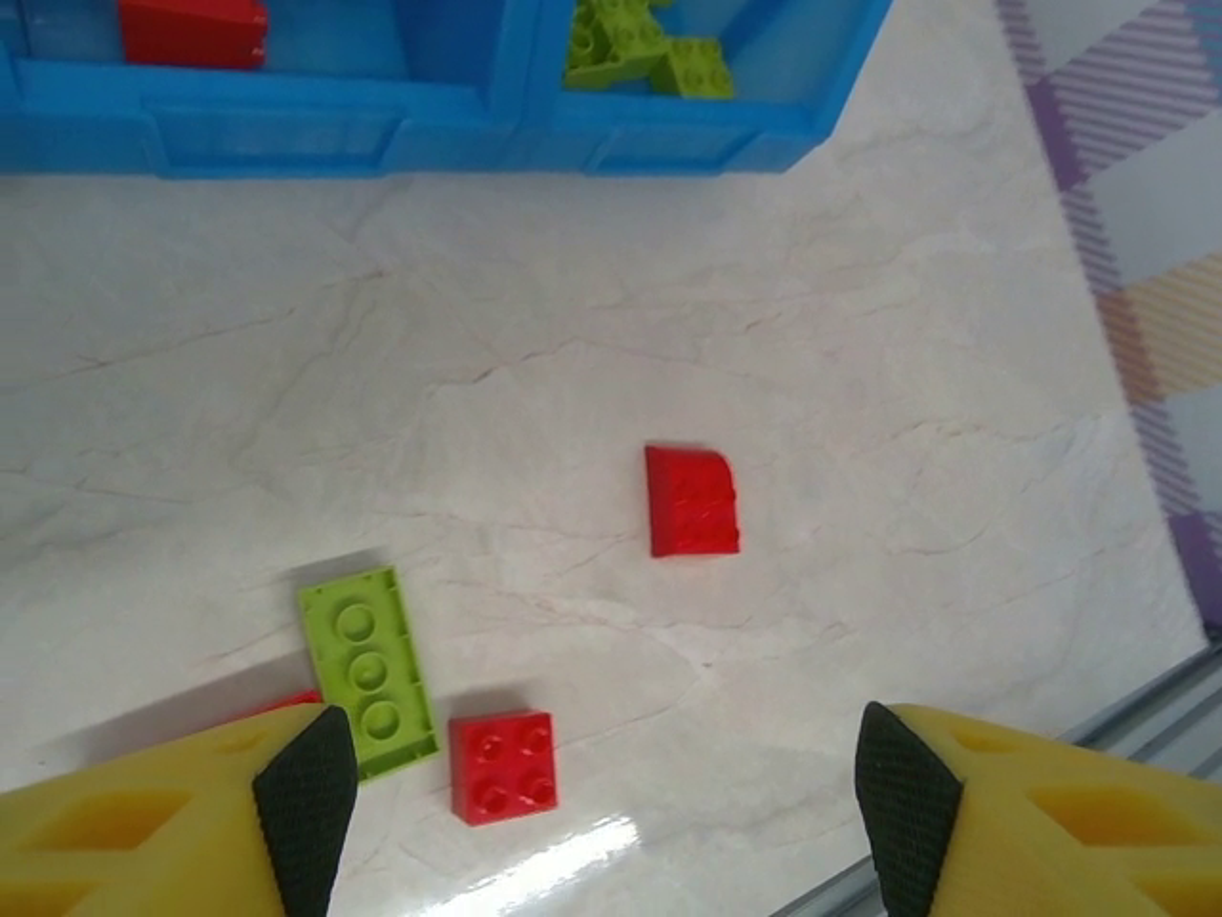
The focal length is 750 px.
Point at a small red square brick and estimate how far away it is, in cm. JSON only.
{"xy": [505, 767], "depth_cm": 24.7}
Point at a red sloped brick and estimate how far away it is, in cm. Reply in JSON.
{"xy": [690, 499], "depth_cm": 30.2}
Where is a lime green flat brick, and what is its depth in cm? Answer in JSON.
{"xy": [367, 667], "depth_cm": 24.2}
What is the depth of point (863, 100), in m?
0.44
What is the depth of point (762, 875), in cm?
30.2
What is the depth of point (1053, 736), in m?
0.40
